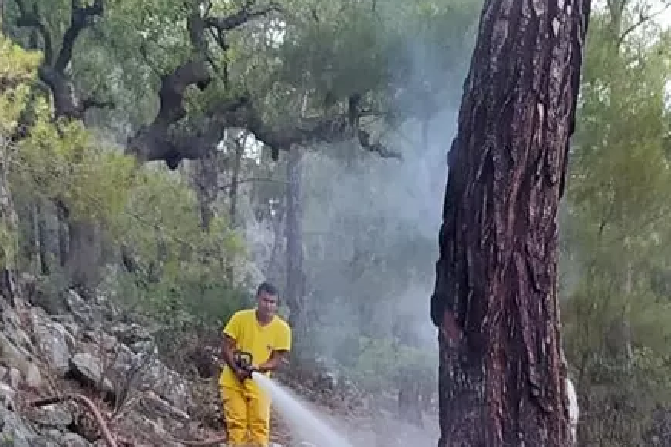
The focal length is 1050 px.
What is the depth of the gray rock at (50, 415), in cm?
566.0
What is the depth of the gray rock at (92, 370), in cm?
672.5
